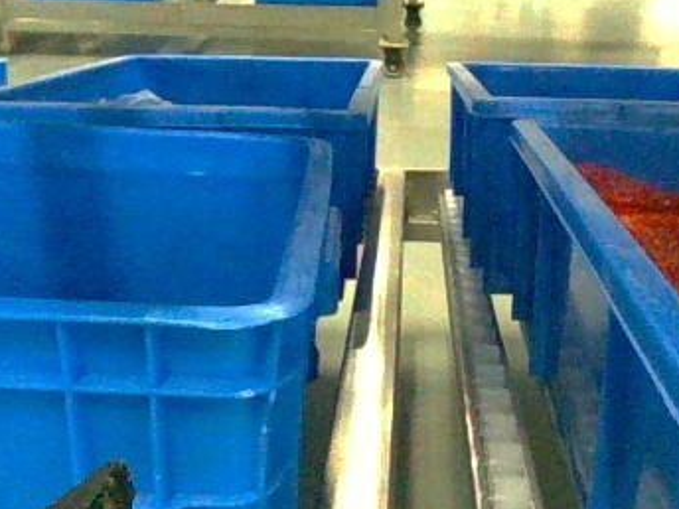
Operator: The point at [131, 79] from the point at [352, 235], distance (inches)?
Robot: Around 19.7 in, point to point.
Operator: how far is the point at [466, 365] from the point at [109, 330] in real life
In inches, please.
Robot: Estimated: 15.4 in.
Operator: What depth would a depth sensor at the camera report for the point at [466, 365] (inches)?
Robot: Looks like 23.6 in.
